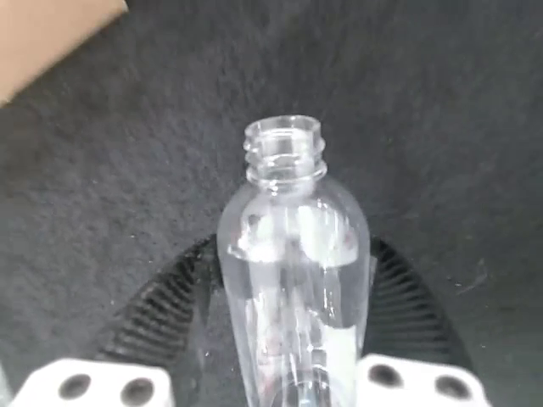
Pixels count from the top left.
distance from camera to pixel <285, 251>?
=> 11.3 centimeters
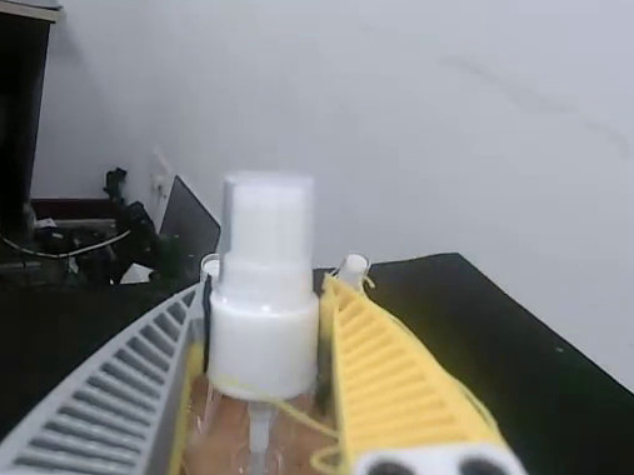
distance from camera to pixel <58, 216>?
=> 184.3 centimeters
